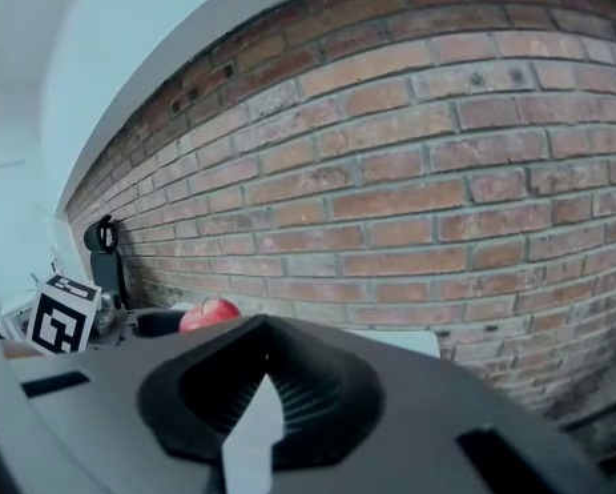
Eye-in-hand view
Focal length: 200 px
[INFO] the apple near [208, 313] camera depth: 20.5cm
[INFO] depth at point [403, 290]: 38.0cm
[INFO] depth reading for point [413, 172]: 30.2cm
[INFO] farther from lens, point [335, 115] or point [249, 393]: Point [335, 115]
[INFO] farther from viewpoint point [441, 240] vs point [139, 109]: Point [139, 109]
